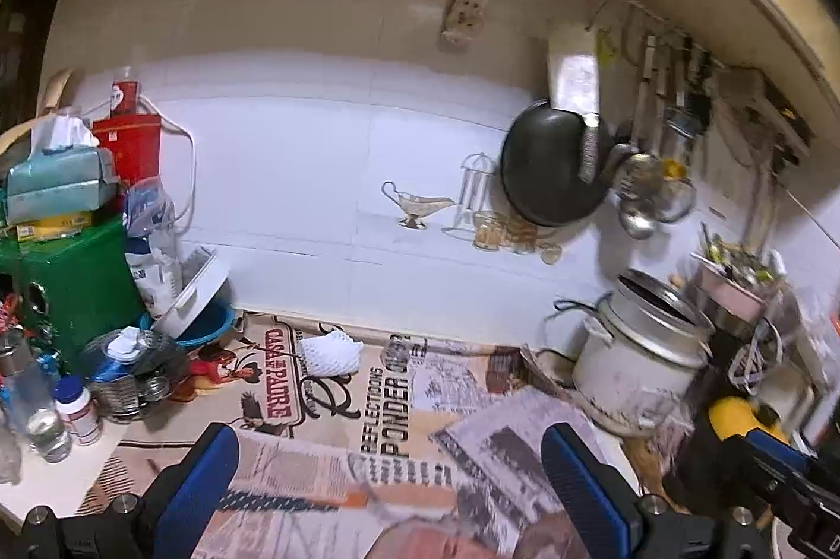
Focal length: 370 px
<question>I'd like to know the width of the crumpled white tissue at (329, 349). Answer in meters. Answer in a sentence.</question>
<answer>The breadth of the crumpled white tissue at (329, 349) is about 0.106 m.</answer>
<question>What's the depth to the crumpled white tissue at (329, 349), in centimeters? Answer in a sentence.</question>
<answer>The crumpled white tissue at (329, 349) sits 60.7 cm from the camera.</answer>
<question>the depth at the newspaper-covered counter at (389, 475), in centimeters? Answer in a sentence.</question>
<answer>Relative to the camera, the newspaper-covered counter at (389, 475) sits at a depth of 46.0 cm.</answer>
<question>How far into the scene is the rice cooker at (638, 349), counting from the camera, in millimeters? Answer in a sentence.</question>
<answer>Seen from the camera, the rice cooker at (638, 349) lies at a depth of 508 mm.</answer>
